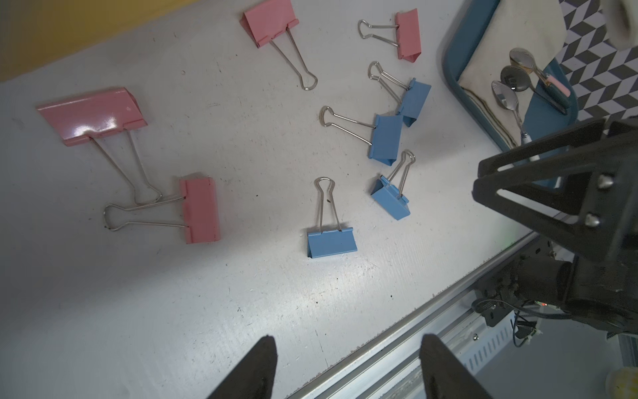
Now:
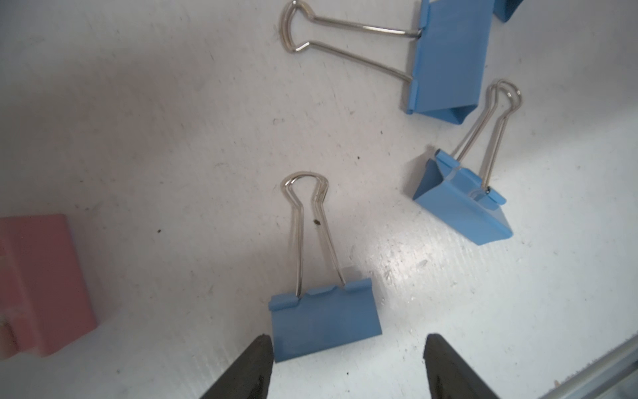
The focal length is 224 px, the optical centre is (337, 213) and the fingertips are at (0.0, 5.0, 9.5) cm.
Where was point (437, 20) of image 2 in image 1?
[382, 122]
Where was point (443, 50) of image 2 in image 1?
[384, 135]
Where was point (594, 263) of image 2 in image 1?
[447, 236]
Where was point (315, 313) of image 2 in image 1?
[328, 240]
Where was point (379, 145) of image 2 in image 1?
[357, 170]
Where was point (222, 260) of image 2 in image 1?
[284, 213]
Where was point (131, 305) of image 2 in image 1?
[238, 230]
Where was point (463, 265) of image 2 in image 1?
[391, 230]
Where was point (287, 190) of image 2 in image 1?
[317, 184]
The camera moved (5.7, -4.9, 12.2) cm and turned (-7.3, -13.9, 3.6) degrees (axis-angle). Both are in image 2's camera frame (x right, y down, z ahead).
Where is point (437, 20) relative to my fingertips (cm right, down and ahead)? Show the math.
In image 1: (382, 122)
Lens distortion: small
Without the rotation = (382, 122) rotated by (7.3, 13.9, -3.6) degrees = (440, 72)
Parallax in y = 72 - 20 = 52 px
Pixels from centre = 72 - 213 = -141 px
Depth = (focal length × move down - pixels from centre × move ahead) / parallax = (224 × (-4.9) - (-141) × 12.2) / 52 = (-1097.6 - (-1720.2)) / 52 = 622.6 / 52 = 12.0 cm
Right of the camera ≈ 5.2 cm
Down from the camera ≈ -9.8 cm
From the fingertips = (right, down, depth) - fingertips = (5.2, -9.8, 12.0) - (0.0, 5.0, 9.5) = (5.2, -14.8, 2.5) cm
Would closing now pinch that exact spot? no
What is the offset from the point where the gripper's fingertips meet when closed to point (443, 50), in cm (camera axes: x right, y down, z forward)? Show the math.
In image 1: (384, 135)
Lens distortion: small
Without the rotation = (384, 135) rotated by (7.3, 13.9, -3.6) degrees = (443, 87)
Parallax in y = 87 - 50 = 37 px
Pixels from centre = 87 - 213 = -126 px
Depth = (focal length × move down - pixels from centre × move ahead) / parallax = (224 × (-4.9) - (-126) × 12.2) / 37 = (-1097.6 - (-1537.2)) / 37 = 439.6 / 37 = 11.9 cm
Right of the camera ≈ 5.6 cm
Down from the camera ≈ -8.2 cm
From the fingertips = (right, down, depth) - fingertips = (5.6, -8.2, 11.9) - (0.0, 5.0, 9.5) = (5.6, -13.2, 2.4) cm
Would closing now pinch that exact spot? no
